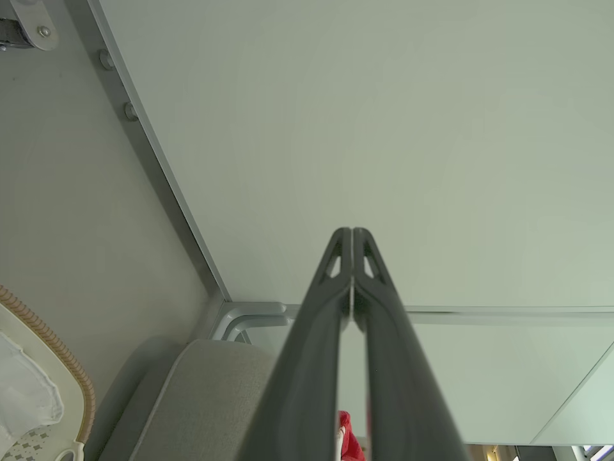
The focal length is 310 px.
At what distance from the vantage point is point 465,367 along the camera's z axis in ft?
3.138

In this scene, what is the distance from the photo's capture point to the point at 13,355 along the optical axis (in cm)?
36.2

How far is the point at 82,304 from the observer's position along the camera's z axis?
0.569 metres

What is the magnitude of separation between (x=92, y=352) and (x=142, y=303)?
0.458 feet

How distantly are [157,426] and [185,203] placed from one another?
440mm

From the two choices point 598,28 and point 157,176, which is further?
point 157,176

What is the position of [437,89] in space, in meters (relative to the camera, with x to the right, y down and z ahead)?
(0.215, -0.234, 0.481)

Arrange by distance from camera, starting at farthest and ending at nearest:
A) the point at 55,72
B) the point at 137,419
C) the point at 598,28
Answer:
the point at 137,419 > the point at 55,72 > the point at 598,28

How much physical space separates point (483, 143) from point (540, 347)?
0.711m

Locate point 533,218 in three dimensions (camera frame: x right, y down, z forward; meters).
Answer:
(0.464, -0.025, 0.584)

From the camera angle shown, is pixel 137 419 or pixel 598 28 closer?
pixel 598 28

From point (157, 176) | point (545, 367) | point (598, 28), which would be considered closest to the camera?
point (598, 28)

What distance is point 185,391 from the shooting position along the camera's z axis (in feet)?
2.090

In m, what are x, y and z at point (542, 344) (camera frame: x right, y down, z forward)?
(0.688, 0.338, 0.834)

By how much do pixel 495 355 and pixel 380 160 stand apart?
750 millimetres

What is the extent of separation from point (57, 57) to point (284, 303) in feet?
2.314

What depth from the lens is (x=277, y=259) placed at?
2.598 feet

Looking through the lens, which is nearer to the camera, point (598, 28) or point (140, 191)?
point (598, 28)

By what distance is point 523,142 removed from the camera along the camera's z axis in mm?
498

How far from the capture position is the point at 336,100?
1.735 ft

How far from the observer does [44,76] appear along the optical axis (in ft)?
1.645

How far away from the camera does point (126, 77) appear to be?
573mm

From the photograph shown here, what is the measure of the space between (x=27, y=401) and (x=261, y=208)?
0.467 m
